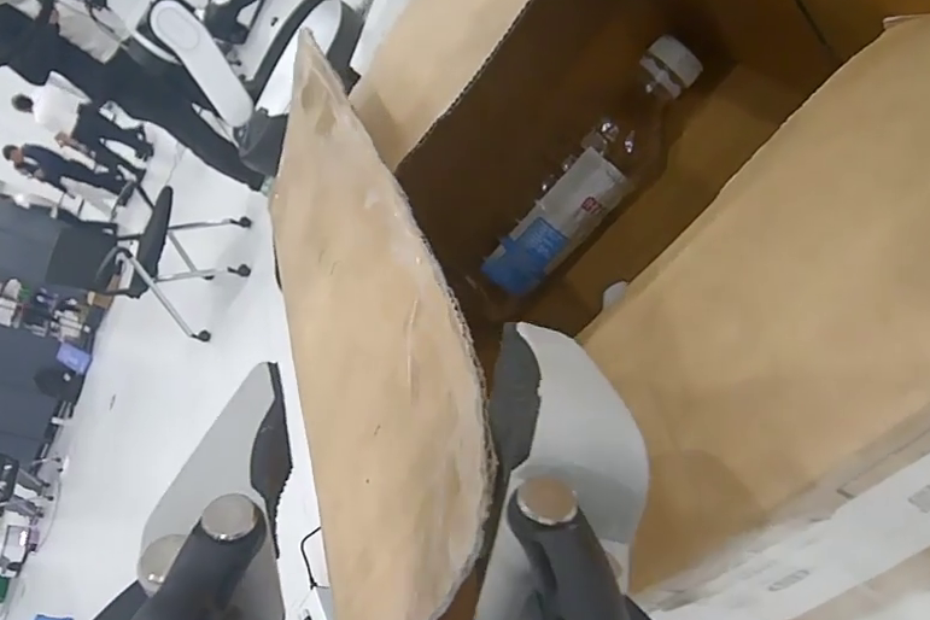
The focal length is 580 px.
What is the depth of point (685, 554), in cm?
11.4
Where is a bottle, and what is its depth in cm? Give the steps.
Location: (624, 148)
Edge pixels: (511, 296), (695, 58)
Span in pixels = √((695 − 511)² + (296 − 58)²) = 301 px
True span ≈ 15.1 cm
Distance from the camera = focal length × true span ÷ span in pixels = 580 × 15.1 ÷ 301 = 29.1 cm
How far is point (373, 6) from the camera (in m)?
2.331
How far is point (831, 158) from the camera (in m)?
0.130
